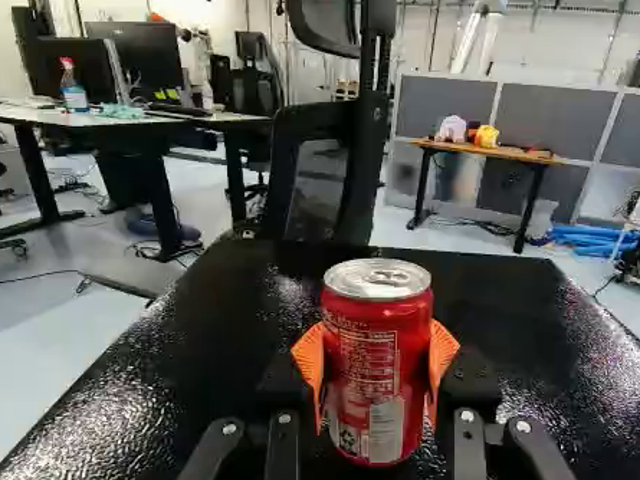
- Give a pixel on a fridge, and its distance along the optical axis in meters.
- Not in this picture.
